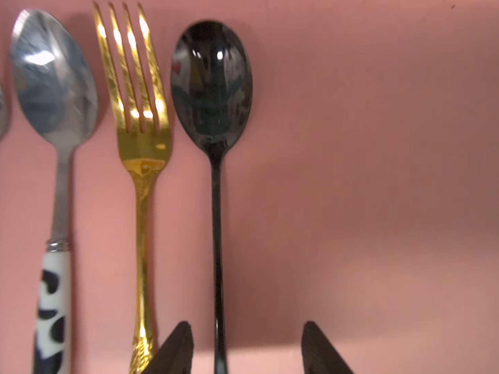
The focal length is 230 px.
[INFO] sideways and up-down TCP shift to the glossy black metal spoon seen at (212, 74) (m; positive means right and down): [-0.02, -0.09]
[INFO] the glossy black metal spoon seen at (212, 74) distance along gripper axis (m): 0.06
